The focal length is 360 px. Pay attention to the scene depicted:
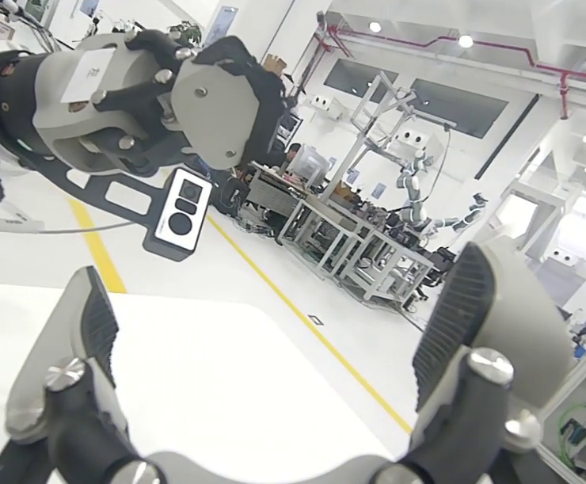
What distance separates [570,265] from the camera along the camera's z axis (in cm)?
631.7

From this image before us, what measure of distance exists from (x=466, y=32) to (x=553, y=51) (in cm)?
131.8

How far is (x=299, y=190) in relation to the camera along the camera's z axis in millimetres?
4481

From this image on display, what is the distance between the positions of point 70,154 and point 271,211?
14.911 ft

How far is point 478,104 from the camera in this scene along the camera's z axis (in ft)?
21.634

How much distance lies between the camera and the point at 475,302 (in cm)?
8.1

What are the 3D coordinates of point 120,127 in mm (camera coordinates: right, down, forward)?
(-86, -56, 168)

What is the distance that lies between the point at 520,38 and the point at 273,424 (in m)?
7.272

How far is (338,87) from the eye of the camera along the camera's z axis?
23.426ft

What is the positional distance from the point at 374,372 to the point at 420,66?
631.6 cm

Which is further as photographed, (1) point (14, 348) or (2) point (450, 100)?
(2) point (450, 100)

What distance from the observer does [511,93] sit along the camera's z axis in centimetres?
639.6

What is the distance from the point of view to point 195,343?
1.855ft

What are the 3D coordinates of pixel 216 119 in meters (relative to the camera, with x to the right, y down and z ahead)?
(-0.037, -0.059, 0.167)

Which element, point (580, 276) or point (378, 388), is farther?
point (580, 276)

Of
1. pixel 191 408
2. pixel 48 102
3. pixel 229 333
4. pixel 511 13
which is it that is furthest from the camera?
pixel 511 13

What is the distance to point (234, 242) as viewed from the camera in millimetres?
3534
